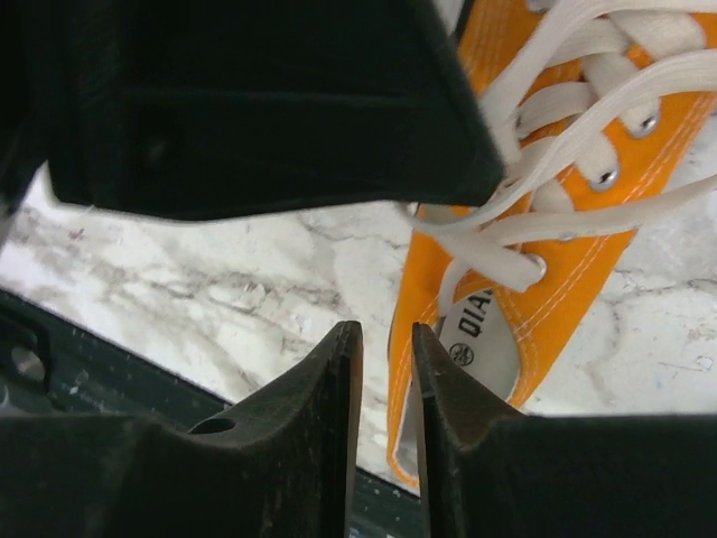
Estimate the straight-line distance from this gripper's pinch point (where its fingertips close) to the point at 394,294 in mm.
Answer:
90

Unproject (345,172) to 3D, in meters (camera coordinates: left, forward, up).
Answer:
(0.002, 0.097, 0.019)

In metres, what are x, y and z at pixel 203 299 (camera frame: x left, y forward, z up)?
(0.090, 0.293, -0.018)

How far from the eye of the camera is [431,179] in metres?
0.10

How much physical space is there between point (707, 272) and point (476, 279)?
99 mm

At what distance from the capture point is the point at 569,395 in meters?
0.23

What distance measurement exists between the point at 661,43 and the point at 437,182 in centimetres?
6.8

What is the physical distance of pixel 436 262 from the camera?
0.553ft

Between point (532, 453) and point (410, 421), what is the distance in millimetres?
161

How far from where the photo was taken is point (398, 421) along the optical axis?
18.5 cm

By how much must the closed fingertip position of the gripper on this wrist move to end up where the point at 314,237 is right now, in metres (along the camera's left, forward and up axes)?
(0.030, 0.093, 0.035)

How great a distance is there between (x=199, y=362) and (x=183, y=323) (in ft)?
0.10

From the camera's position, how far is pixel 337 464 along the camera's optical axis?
99 mm

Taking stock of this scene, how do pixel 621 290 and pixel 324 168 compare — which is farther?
pixel 621 290

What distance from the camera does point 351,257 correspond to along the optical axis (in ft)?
0.78

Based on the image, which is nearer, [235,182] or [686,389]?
[235,182]

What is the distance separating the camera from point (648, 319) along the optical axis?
19.4 centimetres

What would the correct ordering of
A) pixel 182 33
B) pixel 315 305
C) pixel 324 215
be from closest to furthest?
pixel 182 33, pixel 324 215, pixel 315 305

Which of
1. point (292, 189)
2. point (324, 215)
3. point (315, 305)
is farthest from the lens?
point (315, 305)

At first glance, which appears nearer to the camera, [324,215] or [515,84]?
[515,84]

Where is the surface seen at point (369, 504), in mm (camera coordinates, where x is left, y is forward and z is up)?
(-7, 321, -157)

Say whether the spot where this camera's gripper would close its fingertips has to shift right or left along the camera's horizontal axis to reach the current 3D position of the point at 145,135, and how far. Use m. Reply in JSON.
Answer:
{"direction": "left", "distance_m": 0.040}

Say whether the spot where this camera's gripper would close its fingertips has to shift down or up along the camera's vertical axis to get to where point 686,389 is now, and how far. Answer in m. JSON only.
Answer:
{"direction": "down", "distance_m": 0.033}

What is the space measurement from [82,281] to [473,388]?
311mm

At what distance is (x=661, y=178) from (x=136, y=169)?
0.13 meters

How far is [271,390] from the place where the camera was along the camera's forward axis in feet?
0.31

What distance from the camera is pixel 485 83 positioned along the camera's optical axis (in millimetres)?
144
